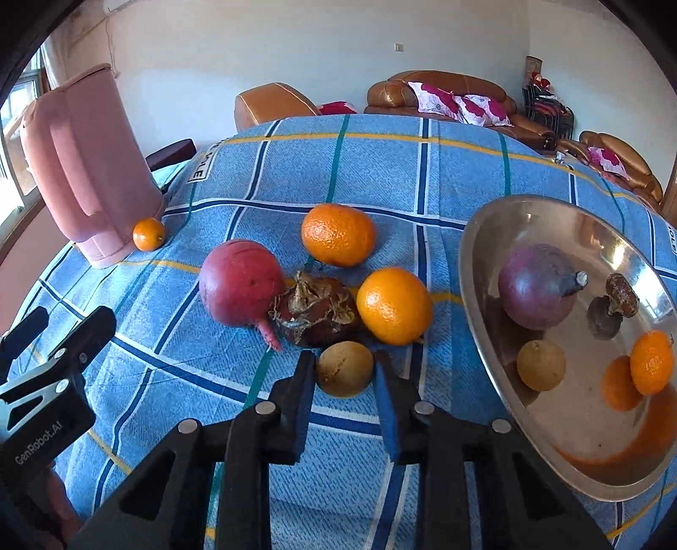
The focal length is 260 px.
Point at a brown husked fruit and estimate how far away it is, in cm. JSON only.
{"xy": [315, 313], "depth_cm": 12.5}
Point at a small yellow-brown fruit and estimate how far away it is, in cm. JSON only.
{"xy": [345, 368], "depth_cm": 10.6}
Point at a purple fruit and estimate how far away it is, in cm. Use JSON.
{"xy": [537, 287], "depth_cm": 10.7}
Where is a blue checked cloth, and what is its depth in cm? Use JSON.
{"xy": [381, 169], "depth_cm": 20.7}
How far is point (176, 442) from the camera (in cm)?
5.6
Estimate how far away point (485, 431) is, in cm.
6.5
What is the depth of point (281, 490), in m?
0.089
